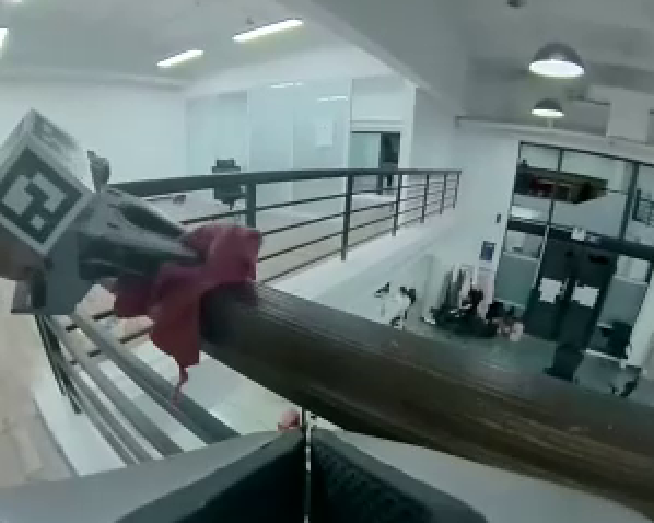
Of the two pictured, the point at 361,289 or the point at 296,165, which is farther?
the point at 296,165

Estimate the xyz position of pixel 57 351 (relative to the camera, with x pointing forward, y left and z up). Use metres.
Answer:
(1.023, 1.030, -0.338)

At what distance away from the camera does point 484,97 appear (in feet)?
20.556

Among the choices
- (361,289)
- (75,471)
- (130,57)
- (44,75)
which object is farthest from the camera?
(130,57)

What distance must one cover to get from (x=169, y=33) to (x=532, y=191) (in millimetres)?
7999

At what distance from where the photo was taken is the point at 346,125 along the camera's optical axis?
5.044 m

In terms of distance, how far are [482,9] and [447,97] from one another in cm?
141.4

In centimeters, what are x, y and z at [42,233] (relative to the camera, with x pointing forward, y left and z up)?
(19.4, 20.6, 2.3)

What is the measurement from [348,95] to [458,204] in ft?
12.607

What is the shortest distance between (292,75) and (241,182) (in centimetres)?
449.0

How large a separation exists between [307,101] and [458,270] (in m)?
5.016

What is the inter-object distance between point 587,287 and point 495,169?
11.176 feet

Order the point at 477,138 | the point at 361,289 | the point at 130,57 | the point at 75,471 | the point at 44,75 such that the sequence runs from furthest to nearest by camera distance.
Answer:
the point at 477,138
the point at 130,57
the point at 44,75
the point at 361,289
the point at 75,471

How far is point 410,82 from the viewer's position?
4.282 metres

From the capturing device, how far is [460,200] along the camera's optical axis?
7315mm

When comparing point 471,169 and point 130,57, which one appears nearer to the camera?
point 130,57

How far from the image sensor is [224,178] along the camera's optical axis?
1.785 metres

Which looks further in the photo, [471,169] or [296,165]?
[471,169]

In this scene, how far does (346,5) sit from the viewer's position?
2.177 m

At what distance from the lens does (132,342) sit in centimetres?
164.2

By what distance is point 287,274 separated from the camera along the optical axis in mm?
2797

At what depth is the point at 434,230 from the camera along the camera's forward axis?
5.032 metres

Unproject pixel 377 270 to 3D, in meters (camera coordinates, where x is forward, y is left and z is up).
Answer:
(3.394, -0.519, -0.089)
